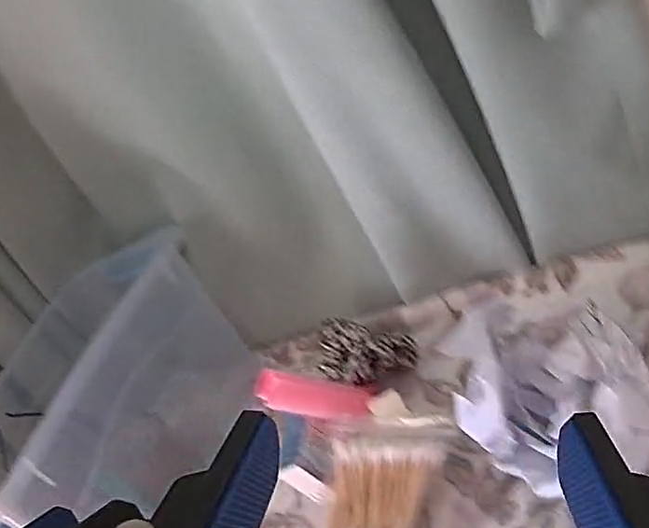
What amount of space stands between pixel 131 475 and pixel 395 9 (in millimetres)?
375

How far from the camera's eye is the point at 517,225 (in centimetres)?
39.9

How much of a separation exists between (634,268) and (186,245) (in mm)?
377

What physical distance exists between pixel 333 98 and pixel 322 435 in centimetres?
22.1

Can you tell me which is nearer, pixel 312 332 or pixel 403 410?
pixel 403 410

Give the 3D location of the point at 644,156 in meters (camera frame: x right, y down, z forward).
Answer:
(0.217, -0.075, 0.345)

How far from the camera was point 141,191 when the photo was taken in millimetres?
493

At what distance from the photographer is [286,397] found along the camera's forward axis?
352 millimetres

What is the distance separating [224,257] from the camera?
20.07 inches

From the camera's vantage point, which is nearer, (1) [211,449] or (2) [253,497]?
(2) [253,497]

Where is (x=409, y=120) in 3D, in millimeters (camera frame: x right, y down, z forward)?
(51, -88, 345)

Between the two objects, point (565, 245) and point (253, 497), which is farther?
point (565, 245)

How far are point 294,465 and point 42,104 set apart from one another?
35.8 cm

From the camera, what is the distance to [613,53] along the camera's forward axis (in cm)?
30.4

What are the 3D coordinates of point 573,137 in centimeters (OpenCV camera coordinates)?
(15.8, -8.3, 34.0)

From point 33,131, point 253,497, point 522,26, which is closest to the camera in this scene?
point 253,497

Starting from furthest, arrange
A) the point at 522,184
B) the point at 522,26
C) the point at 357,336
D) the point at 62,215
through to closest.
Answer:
the point at 62,215, the point at 357,336, the point at 522,184, the point at 522,26

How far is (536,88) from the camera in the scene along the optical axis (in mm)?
319

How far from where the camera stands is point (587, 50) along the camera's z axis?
0.995 ft

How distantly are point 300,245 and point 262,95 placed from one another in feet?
0.44

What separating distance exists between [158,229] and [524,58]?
1.167ft

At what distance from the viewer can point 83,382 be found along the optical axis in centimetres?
37.6

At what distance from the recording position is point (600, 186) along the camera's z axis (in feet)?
1.19
